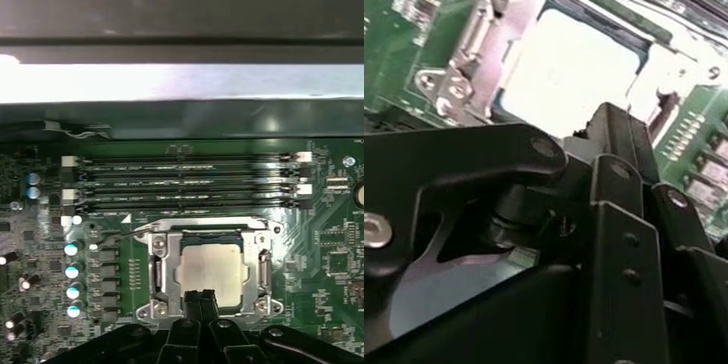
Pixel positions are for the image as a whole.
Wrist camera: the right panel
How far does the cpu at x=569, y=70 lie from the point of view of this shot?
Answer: approx. 18.8 centimeters
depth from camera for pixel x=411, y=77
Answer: approx. 20.4 centimeters
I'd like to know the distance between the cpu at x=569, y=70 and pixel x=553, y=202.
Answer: approx. 8.8 centimeters
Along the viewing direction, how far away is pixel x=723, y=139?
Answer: approx. 19.9 centimeters
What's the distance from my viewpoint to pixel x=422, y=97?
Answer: approx. 20.7 centimeters
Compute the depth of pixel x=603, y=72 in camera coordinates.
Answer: approx. 18.7 centimeters
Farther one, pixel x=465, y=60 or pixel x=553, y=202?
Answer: pixel x=465, y=60
